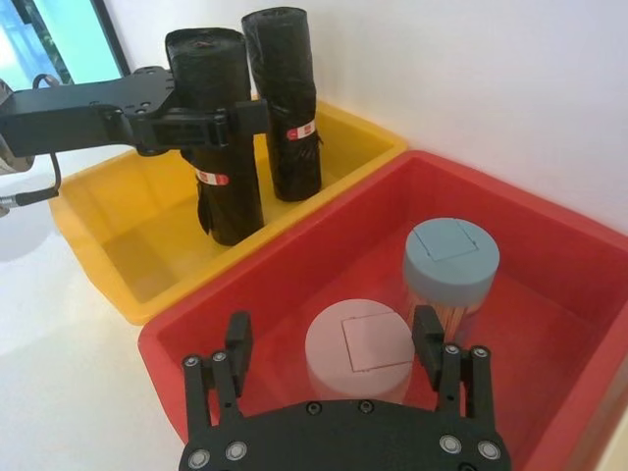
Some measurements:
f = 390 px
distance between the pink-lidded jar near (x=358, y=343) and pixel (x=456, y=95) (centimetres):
19
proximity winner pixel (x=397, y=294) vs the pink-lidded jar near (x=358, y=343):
pink-lidded jar near (x=358, y=343)
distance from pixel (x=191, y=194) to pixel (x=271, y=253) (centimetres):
18
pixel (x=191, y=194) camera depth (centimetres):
37
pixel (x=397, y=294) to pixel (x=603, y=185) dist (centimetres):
14
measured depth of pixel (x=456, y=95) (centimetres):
26
